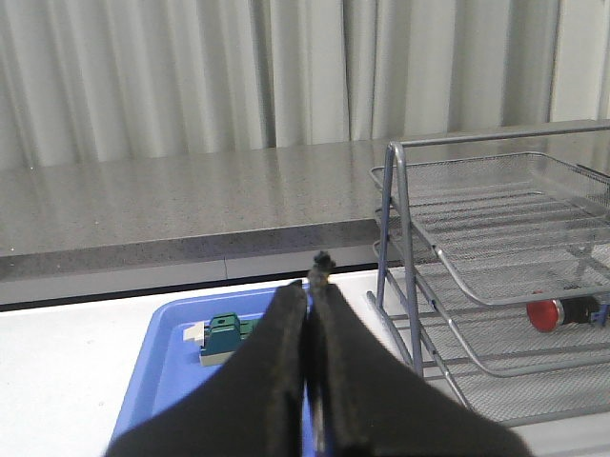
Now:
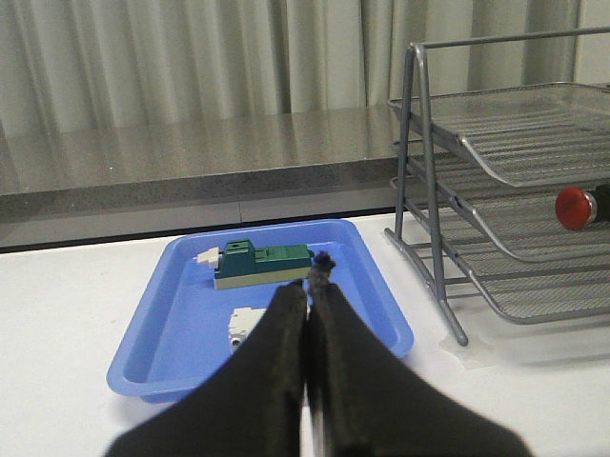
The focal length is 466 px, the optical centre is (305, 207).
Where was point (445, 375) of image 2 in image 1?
out of view
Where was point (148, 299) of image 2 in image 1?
[135, 384]
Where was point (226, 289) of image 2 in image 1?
[212, 366]
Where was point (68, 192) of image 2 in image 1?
[54, 255]
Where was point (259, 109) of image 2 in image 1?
[244, 143]
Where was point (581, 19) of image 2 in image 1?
[558, 58]
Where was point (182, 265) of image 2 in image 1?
[168, 335]
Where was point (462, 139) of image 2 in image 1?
[439, 250]
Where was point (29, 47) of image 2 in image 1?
[12, 81]
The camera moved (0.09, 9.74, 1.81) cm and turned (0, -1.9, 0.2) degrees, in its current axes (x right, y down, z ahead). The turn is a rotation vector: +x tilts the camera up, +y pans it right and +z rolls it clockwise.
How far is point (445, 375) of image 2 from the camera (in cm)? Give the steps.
Match in image 1: out of view, so can't triangulate
Estimated depth ~ 40.5 cm
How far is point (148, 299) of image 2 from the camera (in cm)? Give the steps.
Match in image 1: (135, 384)
Lens distortion: small
With the camera's turn undone = (135, 384) rotated by (0, 1.9, -0.2) degrees = (153, 383)
Disparity in y = 383 - 299 = 84 px
Pixels from centre = 383 - 207 = 176 px
Depth = (focal length * move down - pixels from centre * move ahead) / disparity = (466 * 9.74 - 176 * 1.81) / 84 = (4538.84 - 318.56) / 84 = 4220.28 / 84 = 50.2 cm
